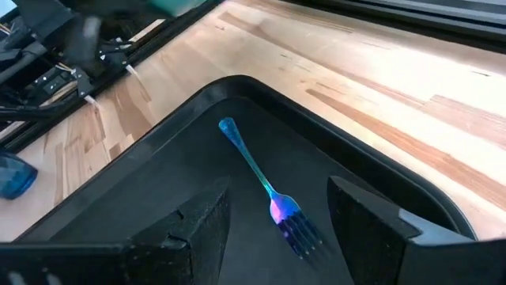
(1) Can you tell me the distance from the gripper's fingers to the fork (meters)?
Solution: 0.148
